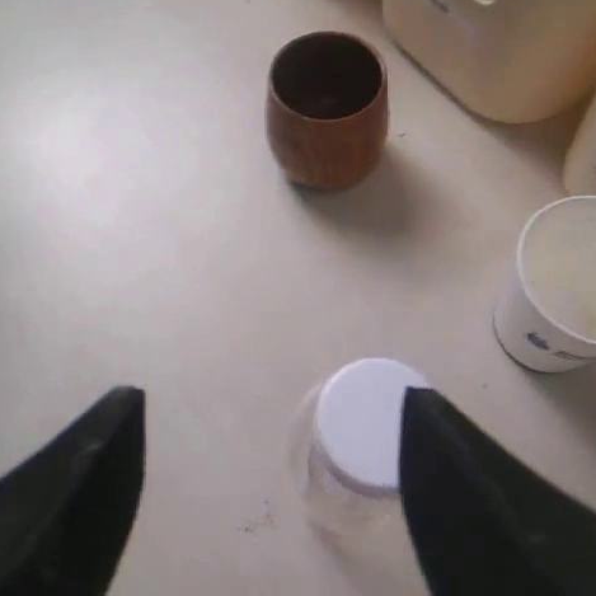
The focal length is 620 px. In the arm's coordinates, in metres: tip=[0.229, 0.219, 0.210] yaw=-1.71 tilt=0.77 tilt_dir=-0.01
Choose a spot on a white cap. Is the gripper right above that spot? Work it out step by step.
White cap: pixel (364, 425)
Where the gripper would land: (320, 498)
Offset right in the image ≈ 0.019 m
Offset up in the image ≈ 0.013 m
Image right, in the arm's axes = (cos(yaw), sin(yaw)) = (cos(-1.71), sin(-1.71)) = (-0.139, -0.990)
Image up, in the arm's axes = (-sin(yaw), cos(yaw)) = (0.990, -0.139)
Move = offset right × image right + offset up × image up = 0.019 × (-0.139, -0.990) + 0.013 × (0.990, -0.139) = (0.010, -0.021) m
Goal = tip + move = (0.229, 0.219) + (0.010, -0.021) = (0.239, 0.198) m
Length of the move = √(0.010² + (-0.021)²) = 0.023 m
Lined up (within 0.02 m)? 0.023 ≥ 0.02, so no
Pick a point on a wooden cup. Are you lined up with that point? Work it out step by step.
Wooden cup: pixel (328, 108)
Where the gripper would land: (320, 498)
Offset right in the image ≈ 0.010 m
Offset up in the image ≈ 0.233 m
Image right, in the arm's axes = (cos(yaw), sin(yaw)) = (cos(-1.71), sin(-1.71)) = (-0.139, -0.990)
Image up, in the arm's axes = (-sin(yaw), cos(yaw)) = (0.990, -0.139)
Move = offset right × image right + offset up × image up = 0.010 × (-0.139, -0.990) + 0.233 × (0.990, -0.139) = (0.229, -0.042) m
Goal = tip + move = (0.229, 0.219) + (0.229, -0.042) = (0.458, 0.177) m
Length of the move = √(0.229² + (-0.042)²) = 0.233 m
Lined up (within 0.02 m)? 0.233 ≥ 0.02, so no
